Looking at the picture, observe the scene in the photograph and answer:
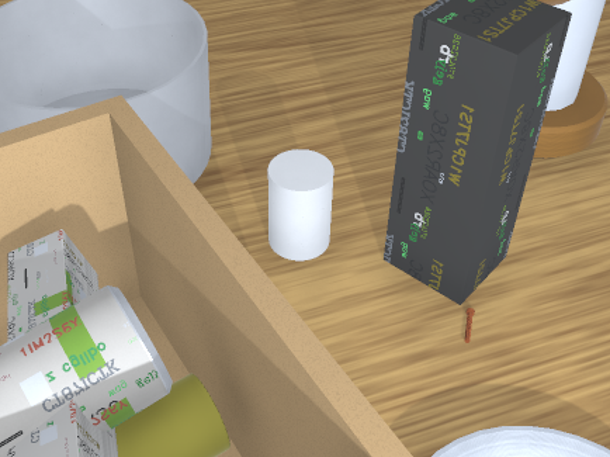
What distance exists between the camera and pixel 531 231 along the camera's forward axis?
0.66 meters

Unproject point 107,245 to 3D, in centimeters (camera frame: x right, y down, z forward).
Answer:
(-13.5, 1.1, 54.2)

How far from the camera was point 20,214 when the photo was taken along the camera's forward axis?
1.594 feet

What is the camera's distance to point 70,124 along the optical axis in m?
0.47

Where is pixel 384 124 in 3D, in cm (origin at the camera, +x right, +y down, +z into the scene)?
(7.6, -10.0, 75.9)

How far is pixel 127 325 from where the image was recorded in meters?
0.39

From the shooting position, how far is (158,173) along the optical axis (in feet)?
1.43

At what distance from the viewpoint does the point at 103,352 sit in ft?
1.27

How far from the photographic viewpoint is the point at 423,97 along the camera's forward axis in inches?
20.11

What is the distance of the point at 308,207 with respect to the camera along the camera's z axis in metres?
0.59

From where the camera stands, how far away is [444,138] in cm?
51.8
